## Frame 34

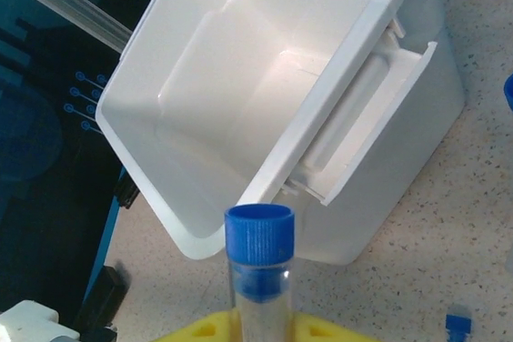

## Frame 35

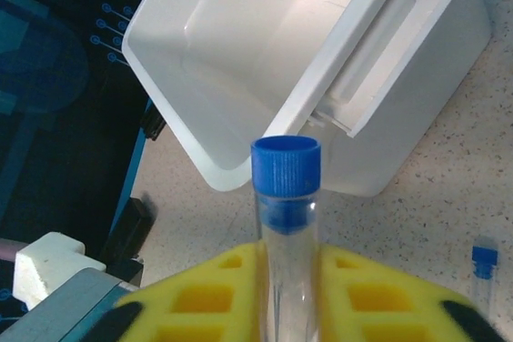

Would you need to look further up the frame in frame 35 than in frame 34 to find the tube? yes
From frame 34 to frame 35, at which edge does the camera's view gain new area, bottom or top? bottom
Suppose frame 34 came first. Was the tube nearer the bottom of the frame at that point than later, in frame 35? yes
